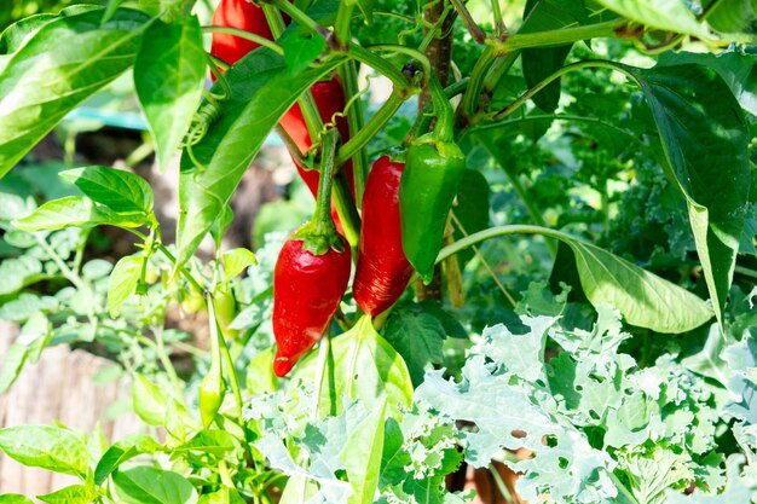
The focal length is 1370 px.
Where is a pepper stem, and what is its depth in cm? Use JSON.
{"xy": [322, 213], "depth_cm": 66.6}
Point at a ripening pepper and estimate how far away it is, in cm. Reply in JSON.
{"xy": [310, 274], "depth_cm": 67.5}
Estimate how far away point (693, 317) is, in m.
0.713
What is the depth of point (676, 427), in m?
0.684
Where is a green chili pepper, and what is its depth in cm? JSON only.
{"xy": [431, 186], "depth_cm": 62.5}
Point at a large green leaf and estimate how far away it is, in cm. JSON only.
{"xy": [616, 283], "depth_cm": 72.0}
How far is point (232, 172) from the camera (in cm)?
56.1
